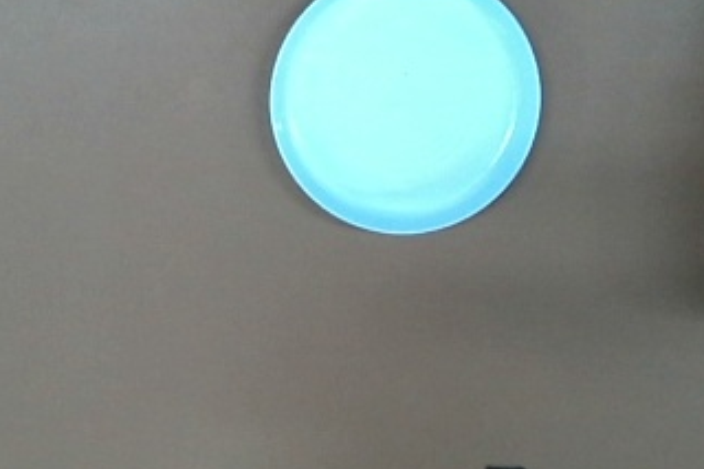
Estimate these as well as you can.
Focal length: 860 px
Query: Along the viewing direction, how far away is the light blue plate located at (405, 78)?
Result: Estimated at 59.9 cm.
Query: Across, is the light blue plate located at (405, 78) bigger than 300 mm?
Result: No
